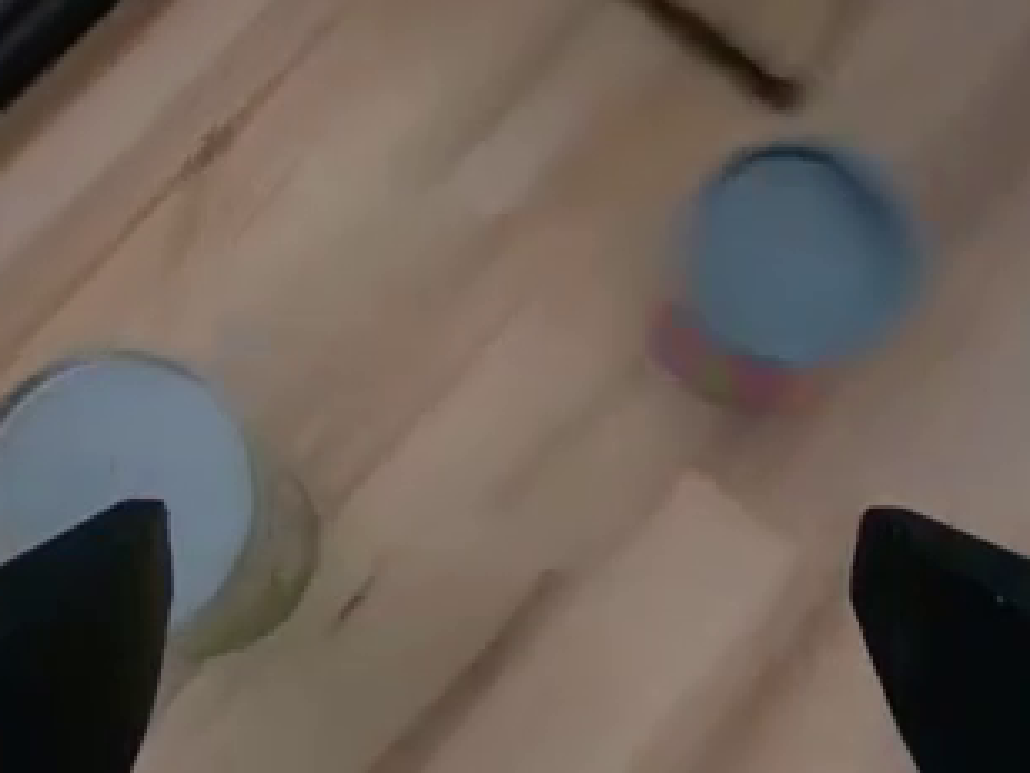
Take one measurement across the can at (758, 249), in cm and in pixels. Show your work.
Real span ≈ 5.9 cm
Opposite edges: (713, 180), (833, 361)
Apparent span = √((833 − 713)² + (361 − 180)²) = 217 px
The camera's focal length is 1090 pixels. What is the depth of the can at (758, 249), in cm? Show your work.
Distance = focal length × real span ÷ apparent span = 1090 × 5.9 ÷ 217 = 29.6 cm
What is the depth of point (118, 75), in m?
0.376
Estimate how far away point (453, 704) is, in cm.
32.0
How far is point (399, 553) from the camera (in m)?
0.331
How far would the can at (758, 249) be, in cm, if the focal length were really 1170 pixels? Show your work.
Distance = focal length × real span ÷ apparent span = 1170 × 5.9 ÷ 217 = 31.8 cm
